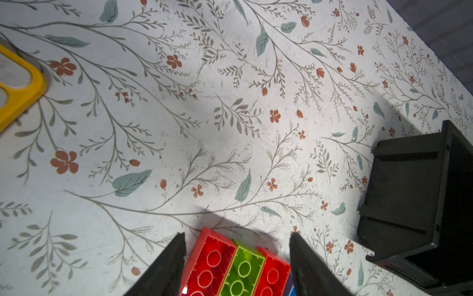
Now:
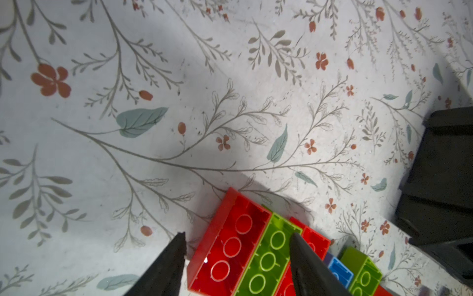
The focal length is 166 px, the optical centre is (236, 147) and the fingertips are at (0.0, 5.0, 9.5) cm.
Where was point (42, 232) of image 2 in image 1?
[52, 281]
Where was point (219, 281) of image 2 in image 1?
out of view
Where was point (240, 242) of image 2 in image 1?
[211, 274]
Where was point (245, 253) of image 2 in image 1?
[217, 283]
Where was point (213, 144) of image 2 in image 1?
[189, 193]
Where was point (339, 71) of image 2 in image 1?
[291, 121]
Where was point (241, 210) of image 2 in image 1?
[212, 246]
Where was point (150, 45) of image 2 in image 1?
[138, 125]
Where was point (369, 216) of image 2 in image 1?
[333, 238]
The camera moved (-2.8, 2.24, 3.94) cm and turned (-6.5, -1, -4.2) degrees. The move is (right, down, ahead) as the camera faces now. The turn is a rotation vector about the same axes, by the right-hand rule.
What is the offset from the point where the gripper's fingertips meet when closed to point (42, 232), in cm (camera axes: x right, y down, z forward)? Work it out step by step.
In image 1: (52, 281)
Lens distortion: small
Without the rotation = (52, 281) rotated by (6.5, 1, 4.2) degrees = (64, 238)
Disparity in x = 64 - 42 = 22 px
Pixels from centre = 64 - 236 = -172 px
Depth = (focal length * move right - pixels from centre * move ahead) / disparity = (166 * (-2.8) - (-172) * 3.94) / 22 = (-464.8 - (-677.68)) / 22 = 212.88 / 22 = 9.7 cm
Right of the camera: about -11.3 cm
Down from the camera: about 4.7 cm
From the fingertips = (right, down, depth) - fingertips = (-11.3, 4.7, 9.7) - (0.0, 5.0, 9.5) = (-11.3, -0.3, 0.2) cm
Between the fingers? no
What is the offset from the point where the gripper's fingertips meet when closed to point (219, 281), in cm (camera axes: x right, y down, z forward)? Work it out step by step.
In image 1: out of view, so can't triangulate
Depth: about 11.1 cm
Right of the camera: about -1.1 cm
Down from the camera: about 8.3 cm
From the fingertips = (right, down, depth) - fingertips = (-1.1, 8.3, 11.1) - (0.0, 5.0, 9.5) = (-1.1, 3.3, 1.6) cm
Between the fingers? no
